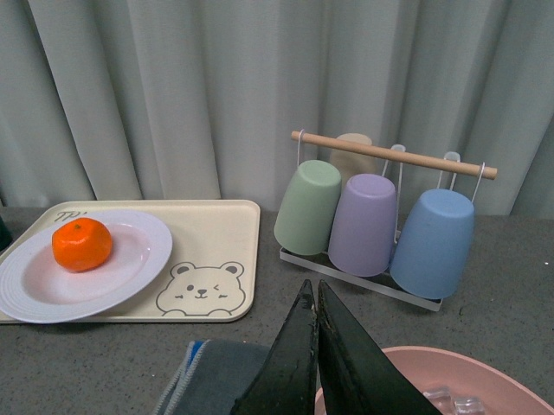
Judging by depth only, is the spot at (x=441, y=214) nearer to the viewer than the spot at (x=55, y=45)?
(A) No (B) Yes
(B) Yes
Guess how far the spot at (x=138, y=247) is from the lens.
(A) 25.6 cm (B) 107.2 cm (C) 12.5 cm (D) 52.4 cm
(D) 52.4 cm
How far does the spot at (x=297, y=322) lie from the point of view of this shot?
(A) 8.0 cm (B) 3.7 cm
(A) 8.0 cm
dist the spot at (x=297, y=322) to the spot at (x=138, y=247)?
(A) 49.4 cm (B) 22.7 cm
(A) 49.4 cm
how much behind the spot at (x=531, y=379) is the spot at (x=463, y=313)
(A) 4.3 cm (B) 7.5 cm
(B) 7.5 cm
